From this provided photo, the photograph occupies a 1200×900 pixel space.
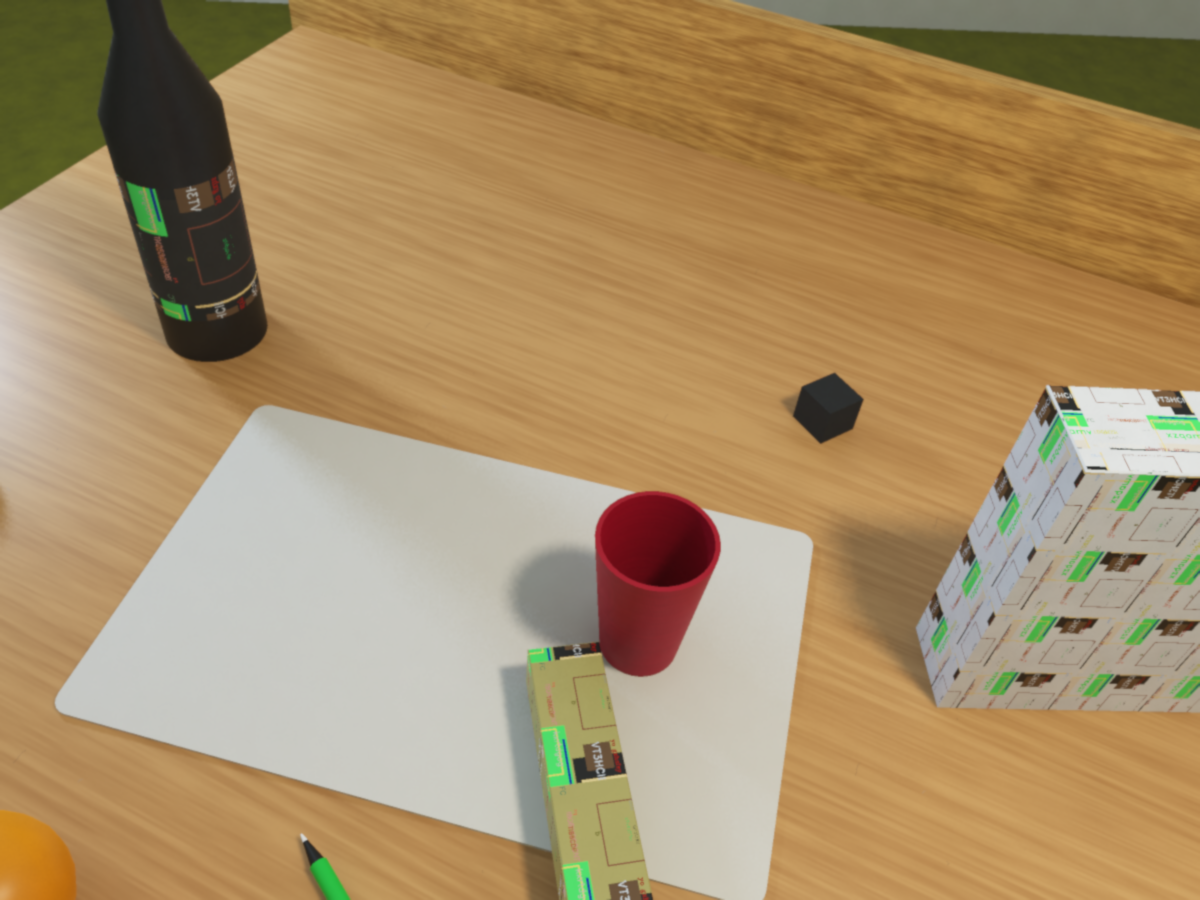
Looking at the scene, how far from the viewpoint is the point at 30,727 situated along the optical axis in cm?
57.2

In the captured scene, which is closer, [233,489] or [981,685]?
[981,685]

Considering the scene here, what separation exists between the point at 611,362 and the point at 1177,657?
431 millimetres

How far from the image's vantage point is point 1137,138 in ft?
2.789

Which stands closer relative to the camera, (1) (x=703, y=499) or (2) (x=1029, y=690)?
(2) (x=1029, y=690)

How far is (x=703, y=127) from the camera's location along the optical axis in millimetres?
1016

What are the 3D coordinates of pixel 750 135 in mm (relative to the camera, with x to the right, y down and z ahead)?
(145, -303, 999)

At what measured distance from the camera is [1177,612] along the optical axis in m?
0.553

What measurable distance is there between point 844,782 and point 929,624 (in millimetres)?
116

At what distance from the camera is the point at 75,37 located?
2553mm

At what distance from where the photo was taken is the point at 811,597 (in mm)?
672

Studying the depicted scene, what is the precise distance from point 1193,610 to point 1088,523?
0.369ft

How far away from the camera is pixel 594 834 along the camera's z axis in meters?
0.516

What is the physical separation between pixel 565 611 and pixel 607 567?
0.112 m

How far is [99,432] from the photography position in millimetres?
722

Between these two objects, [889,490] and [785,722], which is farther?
[889,490]

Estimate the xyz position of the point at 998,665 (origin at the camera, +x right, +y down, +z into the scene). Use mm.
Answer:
(226, 122, 589)

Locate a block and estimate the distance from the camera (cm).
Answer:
(827, 407), 74.8 cm
